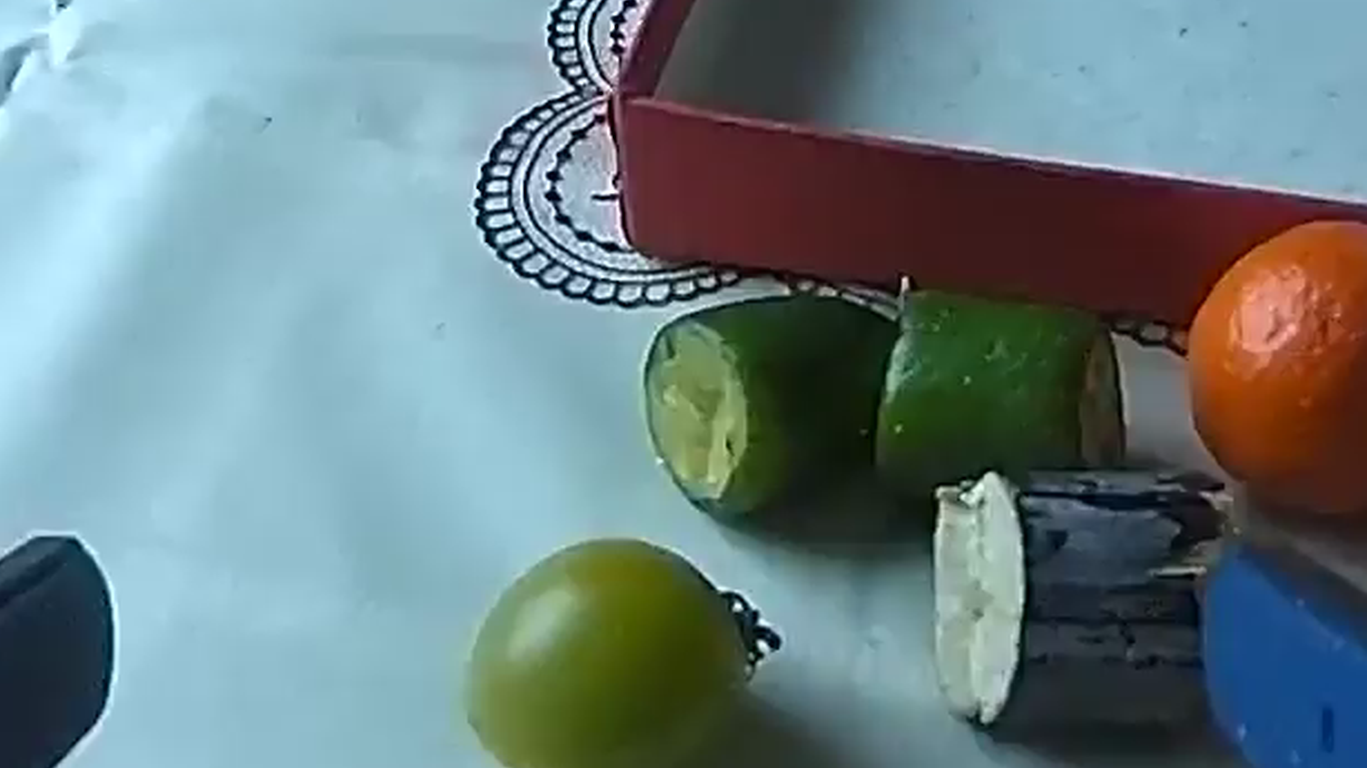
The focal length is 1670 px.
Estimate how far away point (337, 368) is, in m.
0.28
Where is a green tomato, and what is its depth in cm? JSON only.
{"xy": [615, 662], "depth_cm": 19.7}
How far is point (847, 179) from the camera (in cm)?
26.8
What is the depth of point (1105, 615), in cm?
19.3
